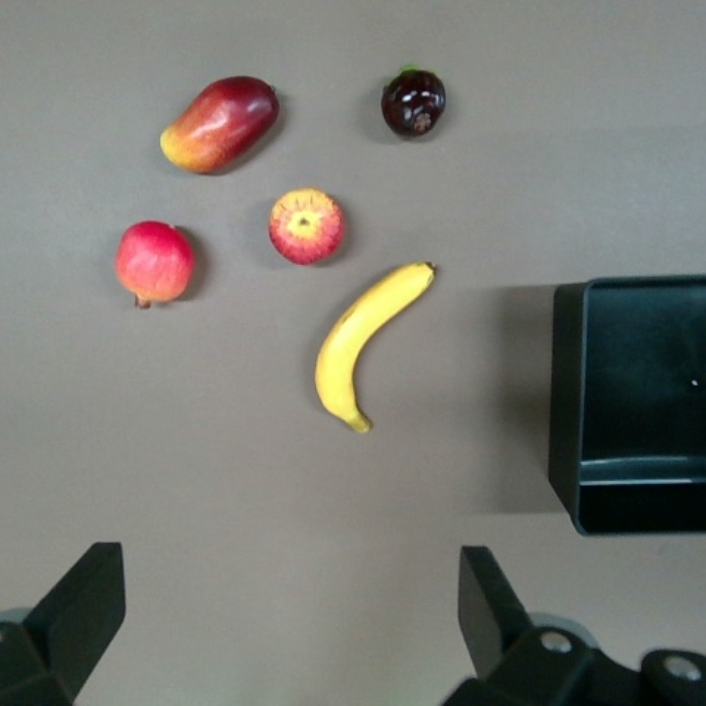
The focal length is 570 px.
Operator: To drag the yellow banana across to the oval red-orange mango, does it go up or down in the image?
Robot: Up
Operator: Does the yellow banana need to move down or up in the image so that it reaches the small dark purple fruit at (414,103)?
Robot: Up
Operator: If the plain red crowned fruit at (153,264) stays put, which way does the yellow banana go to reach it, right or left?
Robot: Left
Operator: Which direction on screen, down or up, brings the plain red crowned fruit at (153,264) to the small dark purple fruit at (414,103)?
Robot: Up
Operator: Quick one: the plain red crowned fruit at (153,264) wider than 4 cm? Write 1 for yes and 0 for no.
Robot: 1
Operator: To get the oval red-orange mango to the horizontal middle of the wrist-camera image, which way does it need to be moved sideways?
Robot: Right
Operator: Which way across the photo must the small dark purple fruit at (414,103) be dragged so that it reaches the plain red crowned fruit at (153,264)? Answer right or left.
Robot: Left
